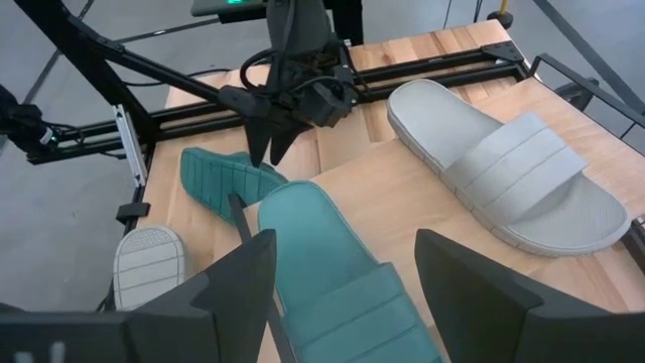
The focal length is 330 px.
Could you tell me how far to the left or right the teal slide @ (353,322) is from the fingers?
About 1.4 cm right.
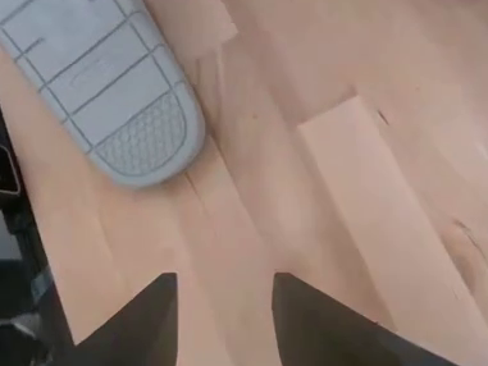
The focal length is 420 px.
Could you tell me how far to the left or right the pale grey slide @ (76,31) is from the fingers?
About 8.3 cm left.
